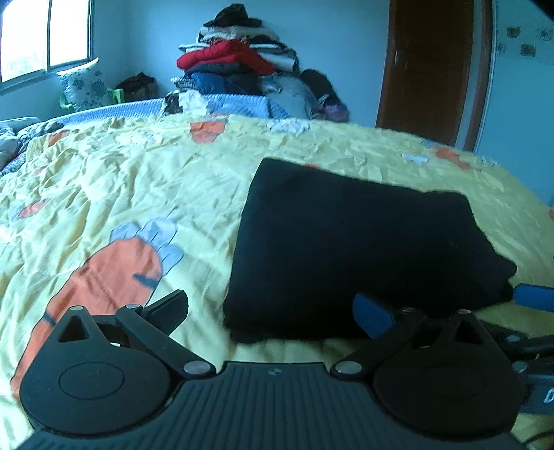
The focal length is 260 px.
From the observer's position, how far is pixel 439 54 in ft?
5.07

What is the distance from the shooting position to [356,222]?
0.738ft

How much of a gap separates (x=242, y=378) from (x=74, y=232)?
28.6cm

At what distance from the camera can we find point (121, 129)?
558 mm

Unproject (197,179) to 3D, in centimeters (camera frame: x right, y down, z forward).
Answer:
(-10.4, -7.1, 33.4)

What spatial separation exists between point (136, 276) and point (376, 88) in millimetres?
2473

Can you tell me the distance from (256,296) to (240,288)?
13 millimetres

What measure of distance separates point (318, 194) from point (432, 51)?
2.48 m

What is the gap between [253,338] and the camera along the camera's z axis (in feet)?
0.52

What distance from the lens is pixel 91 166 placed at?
36.2cm

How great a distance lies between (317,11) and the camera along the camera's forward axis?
5.349 ft

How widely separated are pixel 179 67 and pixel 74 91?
0.93 metres

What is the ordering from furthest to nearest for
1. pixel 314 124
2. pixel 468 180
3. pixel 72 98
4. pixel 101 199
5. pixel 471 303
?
pixel 72 98, pixel 314 124, pixel 468 180, pixel 101 199, pixel 471 303

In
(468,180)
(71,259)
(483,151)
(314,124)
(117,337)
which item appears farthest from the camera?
(483,151)

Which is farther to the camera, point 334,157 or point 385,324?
point 334,157

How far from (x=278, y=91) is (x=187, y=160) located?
5.364ft

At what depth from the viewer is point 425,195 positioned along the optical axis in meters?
0.26

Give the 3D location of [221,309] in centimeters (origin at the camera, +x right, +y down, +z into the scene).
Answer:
(-3.7, 5.6, 17.6)

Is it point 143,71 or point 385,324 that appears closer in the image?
point 385,324

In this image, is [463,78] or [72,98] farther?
[463,78]

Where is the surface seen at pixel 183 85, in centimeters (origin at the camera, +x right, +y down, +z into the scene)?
(-63.3, -102.4, 151.7)

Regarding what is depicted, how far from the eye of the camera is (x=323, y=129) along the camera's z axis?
1.827ft

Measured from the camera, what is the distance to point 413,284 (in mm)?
176
